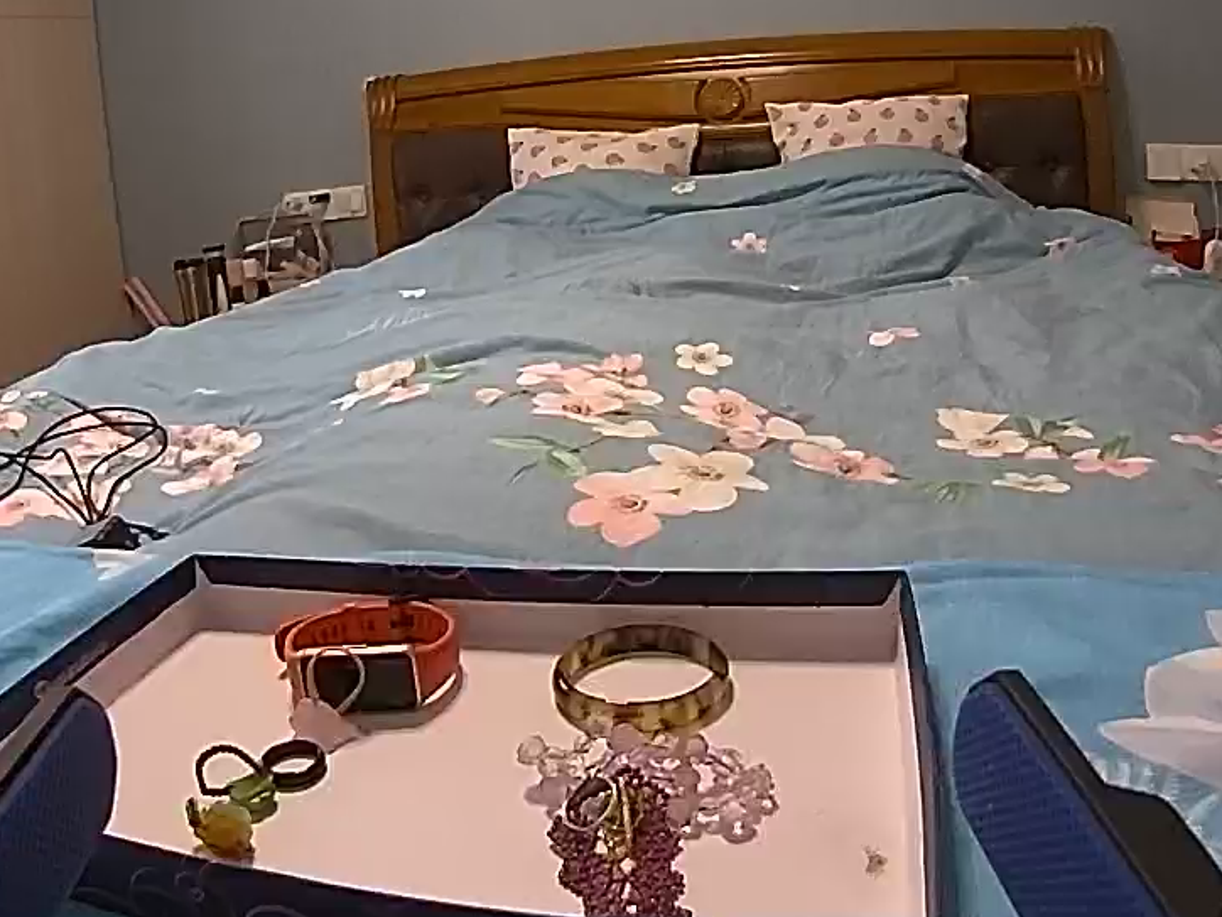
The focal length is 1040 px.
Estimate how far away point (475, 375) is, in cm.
97.0
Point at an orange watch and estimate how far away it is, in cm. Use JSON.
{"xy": [368, 657], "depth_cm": 35.0}
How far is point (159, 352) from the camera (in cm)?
141.9
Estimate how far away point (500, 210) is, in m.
2.192
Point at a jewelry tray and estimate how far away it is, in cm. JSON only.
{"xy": [416, 863], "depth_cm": 27.4}
